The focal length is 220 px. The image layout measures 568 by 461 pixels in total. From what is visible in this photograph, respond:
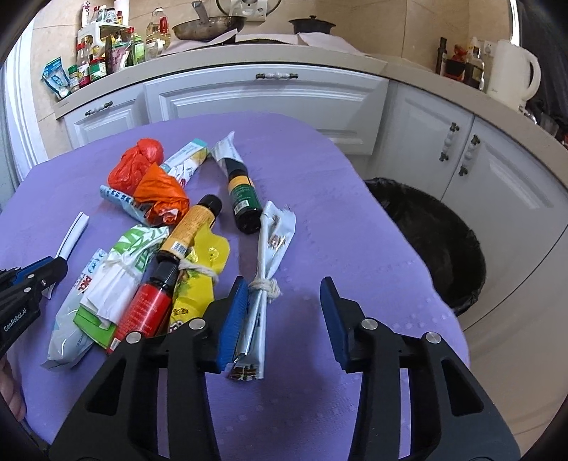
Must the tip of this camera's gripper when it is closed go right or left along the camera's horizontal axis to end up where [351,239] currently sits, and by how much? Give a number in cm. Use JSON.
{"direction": "right", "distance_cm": 4.9}

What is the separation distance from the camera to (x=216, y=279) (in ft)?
0.399

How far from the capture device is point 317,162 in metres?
0.246

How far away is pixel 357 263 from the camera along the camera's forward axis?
14.4cm

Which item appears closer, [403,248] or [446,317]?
[446,317]

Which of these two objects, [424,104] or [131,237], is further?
[424,104]

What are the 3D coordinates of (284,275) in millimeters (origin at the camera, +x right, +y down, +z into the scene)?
(0, 30, 138)

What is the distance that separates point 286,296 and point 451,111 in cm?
61.9

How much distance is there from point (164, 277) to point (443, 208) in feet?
1.429

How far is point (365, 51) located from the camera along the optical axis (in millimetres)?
771

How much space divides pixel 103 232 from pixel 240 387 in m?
0.183

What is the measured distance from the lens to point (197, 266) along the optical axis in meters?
0.117

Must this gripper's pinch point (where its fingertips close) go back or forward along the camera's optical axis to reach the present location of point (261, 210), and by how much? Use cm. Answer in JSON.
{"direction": "forward", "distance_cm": 2.6}

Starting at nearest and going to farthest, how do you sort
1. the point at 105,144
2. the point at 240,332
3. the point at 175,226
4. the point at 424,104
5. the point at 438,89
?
the point at 240,332 → the point at 175,226 → the point at 105,144 → the point at 438,89 → the point at 424,104

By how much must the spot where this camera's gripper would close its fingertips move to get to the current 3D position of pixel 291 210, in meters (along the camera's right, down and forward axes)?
(0.005, -0.052, 0.054)

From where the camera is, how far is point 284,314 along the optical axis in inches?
4.66

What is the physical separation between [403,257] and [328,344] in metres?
0.087

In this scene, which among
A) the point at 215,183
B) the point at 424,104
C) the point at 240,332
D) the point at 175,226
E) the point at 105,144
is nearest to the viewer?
the point at 240,332

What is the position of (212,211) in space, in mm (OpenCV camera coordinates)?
(-55, -13, 160)

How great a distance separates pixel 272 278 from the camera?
0.136 metres

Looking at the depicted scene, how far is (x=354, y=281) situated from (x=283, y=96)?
0.604m

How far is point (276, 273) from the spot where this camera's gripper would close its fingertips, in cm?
1.4

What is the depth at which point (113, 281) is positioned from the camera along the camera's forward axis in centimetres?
9.2

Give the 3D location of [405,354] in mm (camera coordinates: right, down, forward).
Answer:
(44, 46, 61)

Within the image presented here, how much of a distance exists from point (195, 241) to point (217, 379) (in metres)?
0.081

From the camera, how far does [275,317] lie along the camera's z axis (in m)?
0.117

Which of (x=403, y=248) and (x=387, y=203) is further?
(x=387, y=203)
